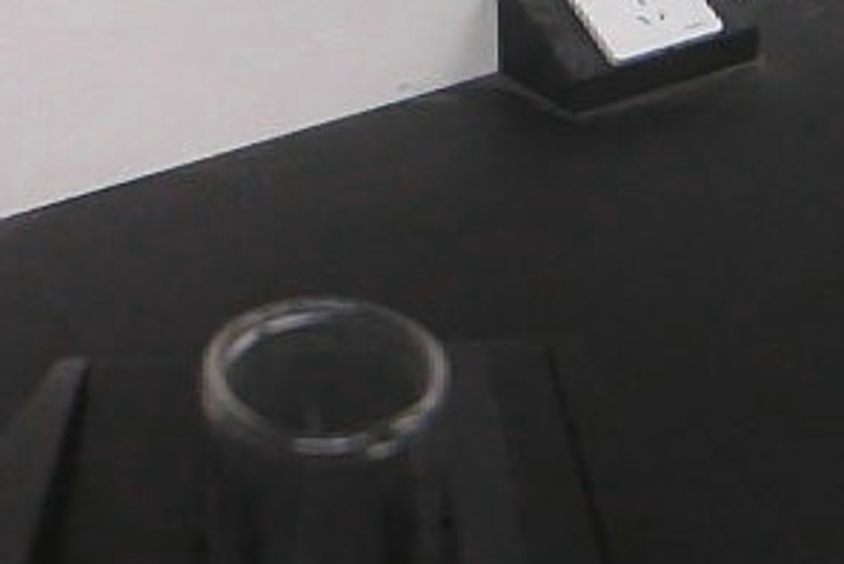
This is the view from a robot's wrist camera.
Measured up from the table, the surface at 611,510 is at 13 inches.
